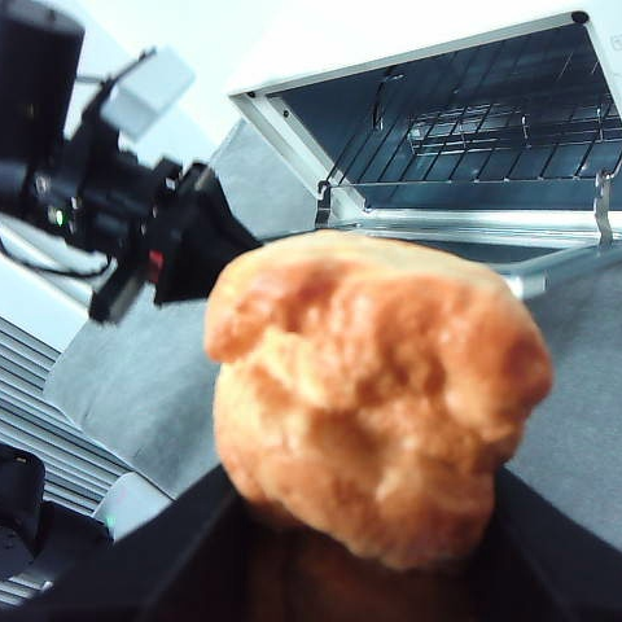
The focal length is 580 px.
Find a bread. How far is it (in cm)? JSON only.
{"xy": [371, 388], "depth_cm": 7.6}
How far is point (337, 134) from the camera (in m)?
0.50
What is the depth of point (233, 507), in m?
0.09
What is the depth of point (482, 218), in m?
0.44
